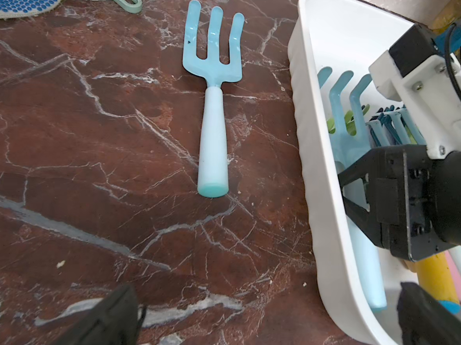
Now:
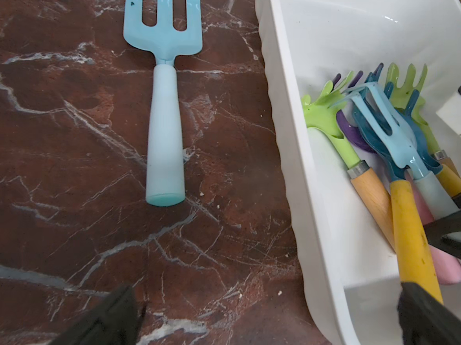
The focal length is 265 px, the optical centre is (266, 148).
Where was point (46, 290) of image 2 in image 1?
[114, 255]
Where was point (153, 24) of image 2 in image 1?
[204, 57]
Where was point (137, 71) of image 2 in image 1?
[190, 92]
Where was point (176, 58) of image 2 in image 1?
[222, 83]
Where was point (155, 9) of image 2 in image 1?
[206, 48]
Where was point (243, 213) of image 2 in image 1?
[273, 212]
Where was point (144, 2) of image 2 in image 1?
[197, 42]
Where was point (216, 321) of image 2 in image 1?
[250, 301]
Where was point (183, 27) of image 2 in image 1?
[227, 62]
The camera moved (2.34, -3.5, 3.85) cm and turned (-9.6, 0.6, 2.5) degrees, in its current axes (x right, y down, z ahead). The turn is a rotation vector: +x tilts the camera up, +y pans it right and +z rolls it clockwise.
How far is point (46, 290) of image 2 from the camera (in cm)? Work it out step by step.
Match in image 1: (114, 255)
Lens distortion: small, but non-square pixels can throw off triangulation
Depth by eye ≈ 15.4 cm
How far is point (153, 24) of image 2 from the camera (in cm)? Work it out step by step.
Match in image 1: (204, 57)
Lens distortion: small, but non-square pixels can throw off triangulation
Depth by eye ≈ 24.0 cm
